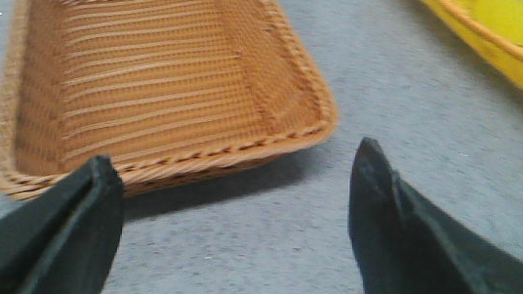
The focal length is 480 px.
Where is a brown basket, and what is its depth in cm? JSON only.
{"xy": [156, 56], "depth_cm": 48.5}
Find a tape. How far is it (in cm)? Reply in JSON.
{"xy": [516, 4], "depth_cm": 50.8}
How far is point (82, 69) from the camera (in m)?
0.466
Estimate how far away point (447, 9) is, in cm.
49.6
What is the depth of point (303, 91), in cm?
38.7
